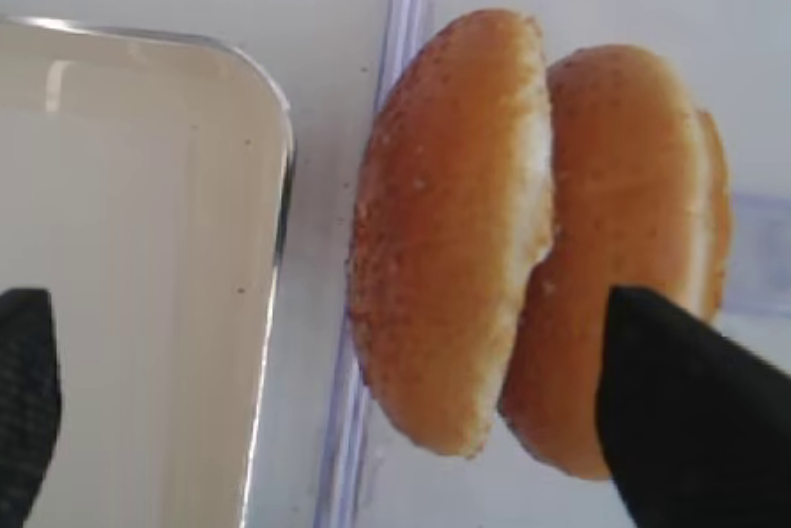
The actual length of the bun at [453, 211] is close to 8.5 centimeters.
The camera depth at the bun at [453, 211] is 14.8 centimeters.
